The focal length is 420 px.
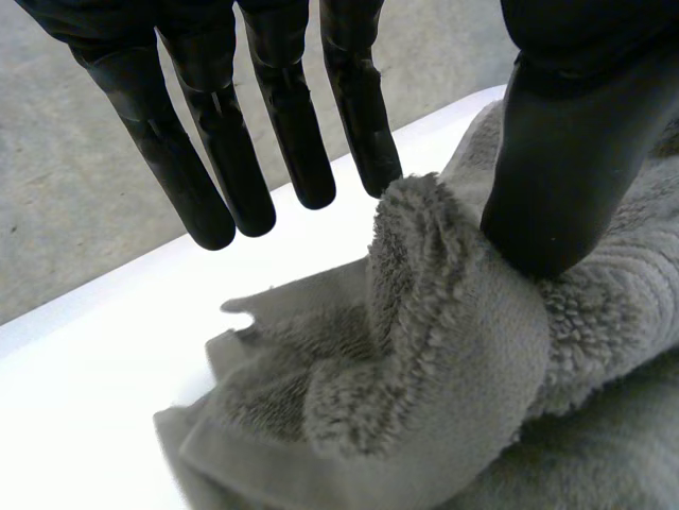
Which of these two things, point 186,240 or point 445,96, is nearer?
point 186,240

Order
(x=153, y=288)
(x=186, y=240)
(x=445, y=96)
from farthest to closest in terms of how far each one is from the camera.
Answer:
(x=445, y=96)
(x=186, y=240)
(x=153, y=288)

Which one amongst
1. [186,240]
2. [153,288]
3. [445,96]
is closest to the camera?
[153,288]

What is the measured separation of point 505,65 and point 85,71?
32.44 inches

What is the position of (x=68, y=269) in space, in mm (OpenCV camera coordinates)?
(-362, 14, 549)

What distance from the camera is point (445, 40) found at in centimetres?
82.3

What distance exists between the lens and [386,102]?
2.538 feet

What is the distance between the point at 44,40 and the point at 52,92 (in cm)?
5.9

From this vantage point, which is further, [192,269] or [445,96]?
[445,96]

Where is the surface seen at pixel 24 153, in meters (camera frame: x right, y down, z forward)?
(-0.386, -0.128, 0.504)

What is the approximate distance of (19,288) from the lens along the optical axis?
1.720ft

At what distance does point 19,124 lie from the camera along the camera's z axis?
49.7cm

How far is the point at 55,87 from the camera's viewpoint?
0.510 meters

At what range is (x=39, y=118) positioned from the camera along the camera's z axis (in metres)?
0.507

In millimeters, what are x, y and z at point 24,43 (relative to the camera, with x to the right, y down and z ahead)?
(-372, -254, 487)

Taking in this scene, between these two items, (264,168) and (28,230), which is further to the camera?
(264,168)

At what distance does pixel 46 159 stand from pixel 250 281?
0.348 meters

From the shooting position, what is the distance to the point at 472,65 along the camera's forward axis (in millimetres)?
873

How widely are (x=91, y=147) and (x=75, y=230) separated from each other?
111mm

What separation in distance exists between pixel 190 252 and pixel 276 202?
145mm

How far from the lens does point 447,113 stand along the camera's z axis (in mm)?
777

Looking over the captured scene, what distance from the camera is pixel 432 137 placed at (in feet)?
2.139

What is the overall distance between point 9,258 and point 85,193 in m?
0.119
